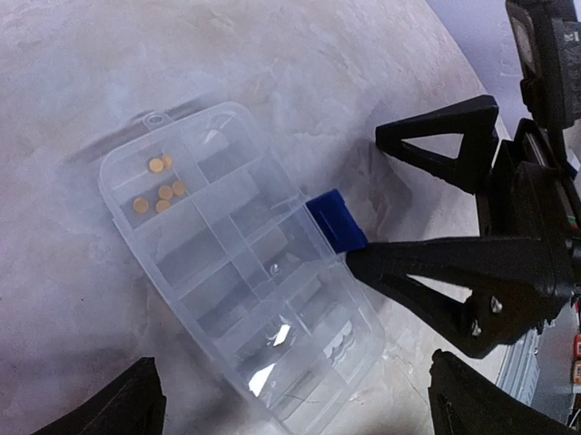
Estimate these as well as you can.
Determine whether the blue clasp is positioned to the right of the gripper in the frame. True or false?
true

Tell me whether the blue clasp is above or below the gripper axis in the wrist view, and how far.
2.4 centimetres up

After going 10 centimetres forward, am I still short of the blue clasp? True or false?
false

